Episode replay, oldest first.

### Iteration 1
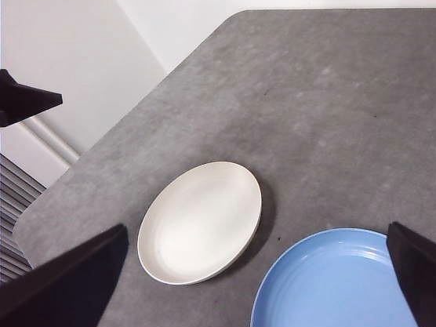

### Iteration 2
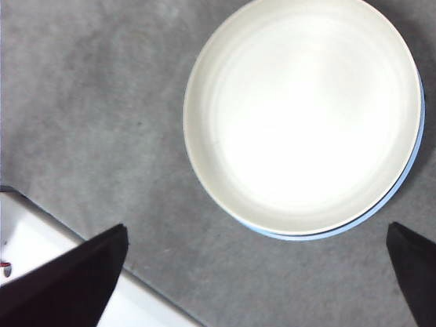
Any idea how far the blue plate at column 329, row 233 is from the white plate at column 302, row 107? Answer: Approximately 11.4 centimetres

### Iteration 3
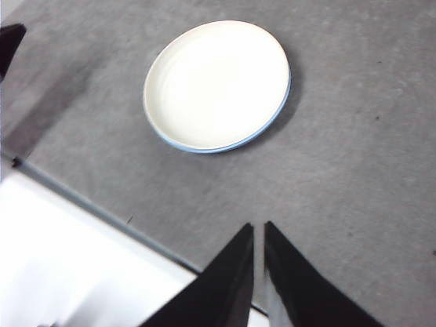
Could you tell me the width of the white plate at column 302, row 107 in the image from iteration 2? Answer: Approximately 20.5 centimetres
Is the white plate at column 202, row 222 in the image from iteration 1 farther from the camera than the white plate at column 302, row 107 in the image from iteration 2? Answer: Yes
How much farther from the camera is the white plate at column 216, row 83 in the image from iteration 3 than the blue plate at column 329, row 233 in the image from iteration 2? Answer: 23.4 centimetres
